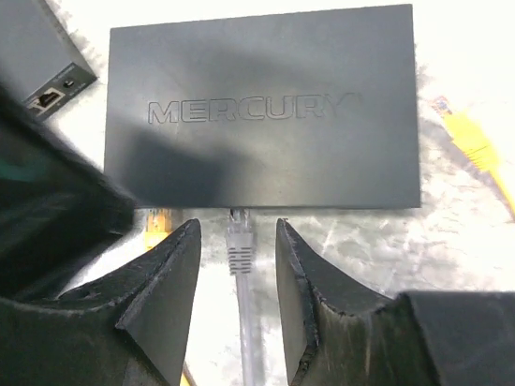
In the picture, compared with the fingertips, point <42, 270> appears lower.
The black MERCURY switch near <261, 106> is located 6.8 centimeters from the end effector's fingertips.
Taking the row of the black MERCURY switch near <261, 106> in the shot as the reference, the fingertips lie below it.
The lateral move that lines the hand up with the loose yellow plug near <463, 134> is 10.0 centimeters right.
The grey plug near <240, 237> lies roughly 3.8 centimeters from the fingertips.
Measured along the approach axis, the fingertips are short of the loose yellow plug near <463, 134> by 4.1 centimeters.
